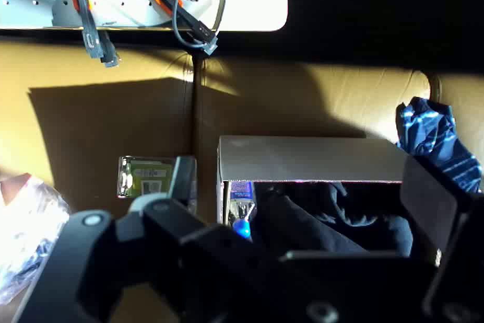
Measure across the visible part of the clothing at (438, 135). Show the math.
Physical size ~ 23.8 cm
Endpoints: (397, 108), (479, 163)
Size in pixels = sqrt((479 - 397)**2 + (163 - 108)**2) = 99 px
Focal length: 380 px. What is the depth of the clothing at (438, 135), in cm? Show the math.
Depth = focal length * physical size / size in pixels = 380 * 23.8 / 99 = 91.4 cm
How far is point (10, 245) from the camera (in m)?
0.807
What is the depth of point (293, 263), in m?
0.093
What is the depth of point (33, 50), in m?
0.815
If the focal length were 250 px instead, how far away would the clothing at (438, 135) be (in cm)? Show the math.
Depth = focal length * physical size / size in pixels = 250 * 23.8 / 99 = 60.1 cm
